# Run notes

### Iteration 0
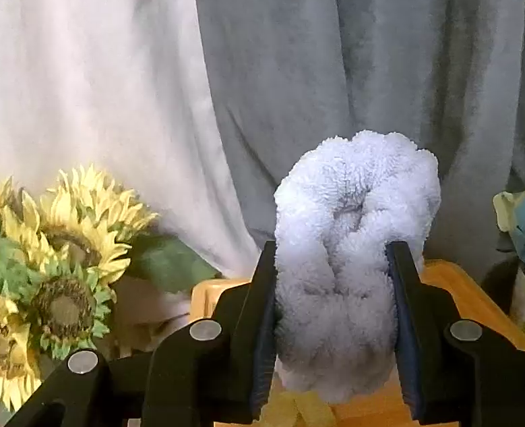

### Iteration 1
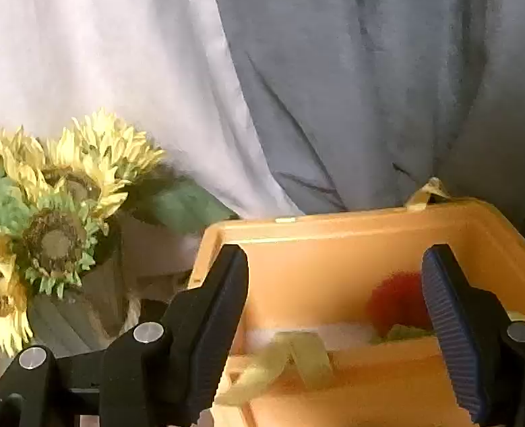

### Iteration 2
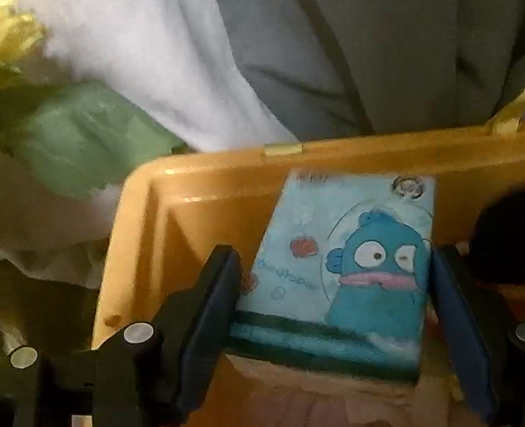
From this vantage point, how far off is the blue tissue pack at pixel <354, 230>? 11.4 centimetres.
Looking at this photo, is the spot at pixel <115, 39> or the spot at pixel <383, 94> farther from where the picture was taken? The spot at pixel <383, 94>.
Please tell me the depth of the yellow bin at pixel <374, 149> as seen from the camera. 20.6 centimetres.
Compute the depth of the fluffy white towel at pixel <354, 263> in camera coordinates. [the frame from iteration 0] 10.3 centimetres.
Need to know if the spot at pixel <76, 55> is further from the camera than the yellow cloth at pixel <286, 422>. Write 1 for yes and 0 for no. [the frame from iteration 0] 1
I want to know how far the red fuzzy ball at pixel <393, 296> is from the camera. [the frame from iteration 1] 38.9 centimetres.
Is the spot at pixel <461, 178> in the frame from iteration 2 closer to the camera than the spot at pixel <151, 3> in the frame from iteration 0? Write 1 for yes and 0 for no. 1
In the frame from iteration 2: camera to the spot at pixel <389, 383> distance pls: 9.3 centimetres.
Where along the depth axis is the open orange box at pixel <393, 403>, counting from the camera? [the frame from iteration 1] 27.9 centimetres.
